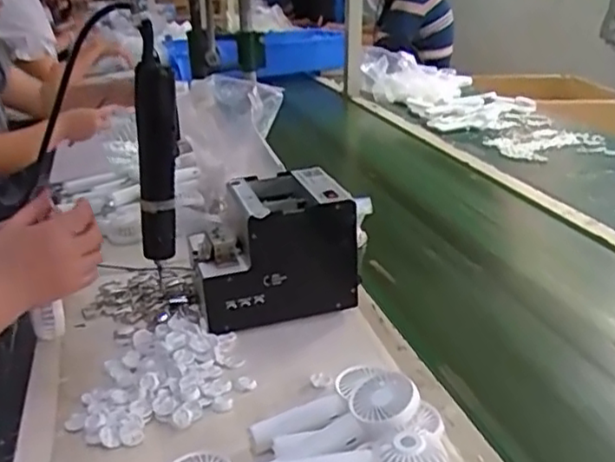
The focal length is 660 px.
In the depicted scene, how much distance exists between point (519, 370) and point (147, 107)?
1.580ft

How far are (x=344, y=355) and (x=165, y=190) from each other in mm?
249

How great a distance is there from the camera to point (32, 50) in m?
1.818

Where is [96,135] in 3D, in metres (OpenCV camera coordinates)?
(-0.448, -0.204, 1.395)

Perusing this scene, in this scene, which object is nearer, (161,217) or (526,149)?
(161,217)

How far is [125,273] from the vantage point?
34.86 inches

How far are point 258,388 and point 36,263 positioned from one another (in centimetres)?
24.5

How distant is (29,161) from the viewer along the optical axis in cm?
123.0

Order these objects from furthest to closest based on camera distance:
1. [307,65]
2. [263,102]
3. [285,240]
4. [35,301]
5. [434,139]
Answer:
[307,65], [434,139], [263,102], [285,240], [35,301]

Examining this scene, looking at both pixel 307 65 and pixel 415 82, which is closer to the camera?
pixel 415 82

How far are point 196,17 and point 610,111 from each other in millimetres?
1227

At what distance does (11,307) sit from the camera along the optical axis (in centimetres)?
63.2

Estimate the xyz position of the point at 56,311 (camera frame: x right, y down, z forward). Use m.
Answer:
(-0.288, 0.092, 0.753)

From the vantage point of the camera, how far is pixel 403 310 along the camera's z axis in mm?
832

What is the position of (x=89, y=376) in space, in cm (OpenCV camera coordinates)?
(-22.6, 15.1, 68.1)

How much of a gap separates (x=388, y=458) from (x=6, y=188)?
111.7 centimetres

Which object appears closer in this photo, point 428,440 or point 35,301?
point 428,440

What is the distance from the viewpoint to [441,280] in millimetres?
874

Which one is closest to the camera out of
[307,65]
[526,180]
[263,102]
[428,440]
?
[428,440]

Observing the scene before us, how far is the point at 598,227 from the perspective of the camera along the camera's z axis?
103.9cm

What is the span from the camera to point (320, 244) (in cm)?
73.8

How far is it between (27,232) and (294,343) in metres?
0.303

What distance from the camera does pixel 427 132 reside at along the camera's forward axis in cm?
164.9
